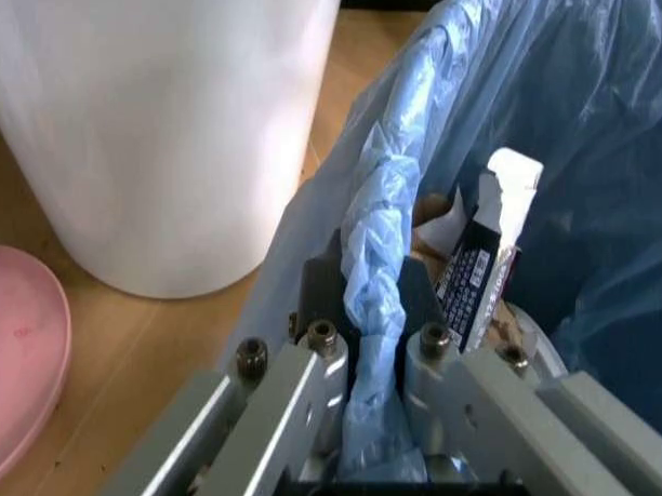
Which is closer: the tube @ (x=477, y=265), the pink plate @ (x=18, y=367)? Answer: the tube
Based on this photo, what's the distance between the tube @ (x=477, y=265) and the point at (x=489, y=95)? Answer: ~6.6 centimetres
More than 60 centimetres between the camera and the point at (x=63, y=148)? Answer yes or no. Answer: no
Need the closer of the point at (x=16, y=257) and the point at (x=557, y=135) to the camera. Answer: the point at (x=557, y=135)
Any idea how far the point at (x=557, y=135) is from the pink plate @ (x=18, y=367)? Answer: ~49.8 centimetres
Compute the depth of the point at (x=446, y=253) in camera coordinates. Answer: ~21.1 centimetres
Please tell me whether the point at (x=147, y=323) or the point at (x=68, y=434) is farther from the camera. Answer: the point at (x=147, y=323)
